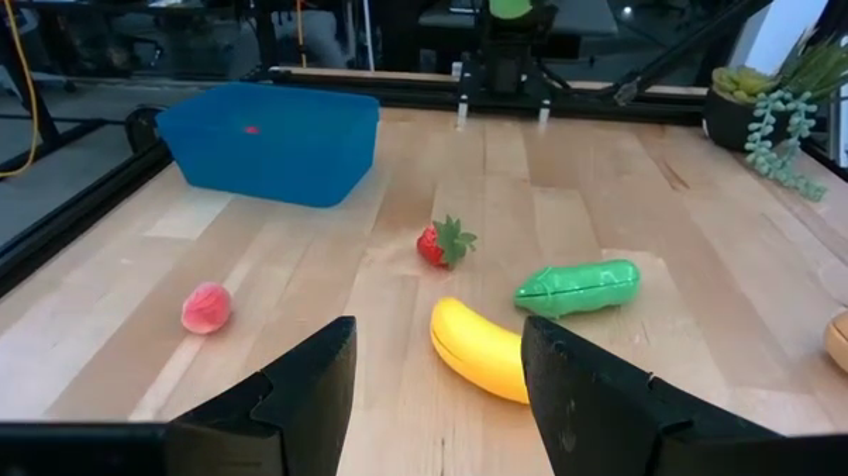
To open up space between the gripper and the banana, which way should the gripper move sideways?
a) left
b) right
a

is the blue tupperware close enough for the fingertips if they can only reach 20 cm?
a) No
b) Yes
a

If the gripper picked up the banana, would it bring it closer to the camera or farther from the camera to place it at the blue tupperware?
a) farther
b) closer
a

